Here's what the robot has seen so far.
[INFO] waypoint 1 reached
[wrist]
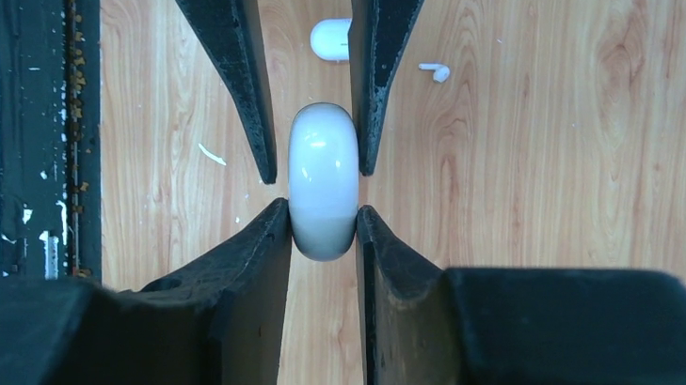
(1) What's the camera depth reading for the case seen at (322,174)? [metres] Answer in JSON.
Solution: {"answer_m": 0.123}
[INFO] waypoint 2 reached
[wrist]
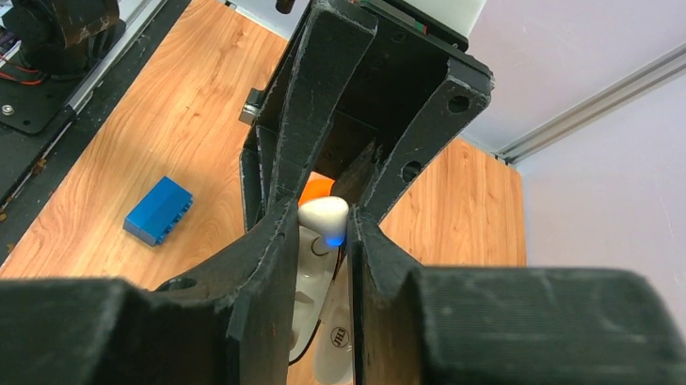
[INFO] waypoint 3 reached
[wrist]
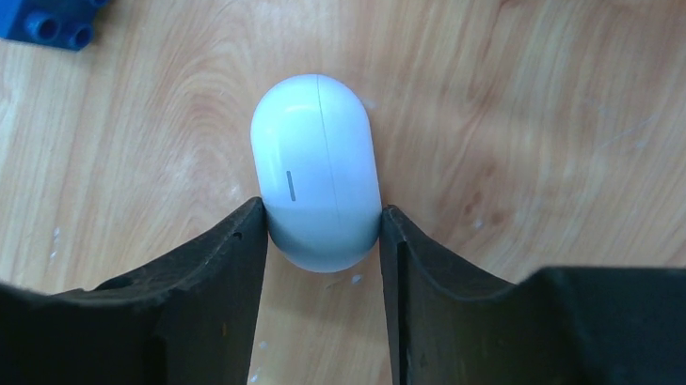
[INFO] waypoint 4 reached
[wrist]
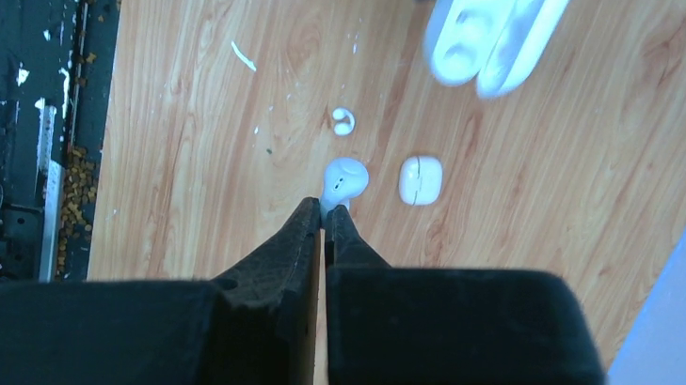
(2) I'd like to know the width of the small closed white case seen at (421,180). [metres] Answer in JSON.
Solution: {"answer_m": 0.045}
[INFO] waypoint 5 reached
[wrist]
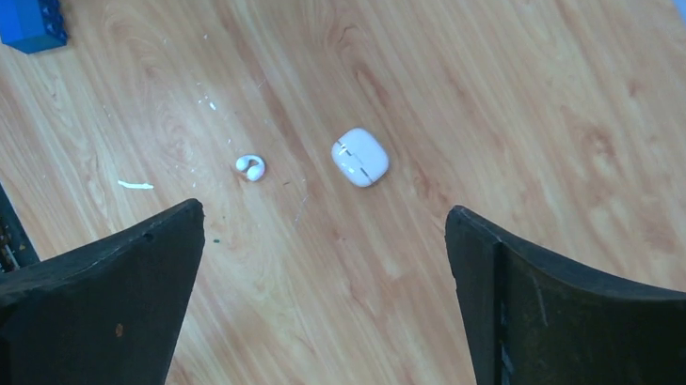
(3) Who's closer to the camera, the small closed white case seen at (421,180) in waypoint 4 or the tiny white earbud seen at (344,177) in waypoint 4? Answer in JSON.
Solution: {"answer": "tiny white earbud"}
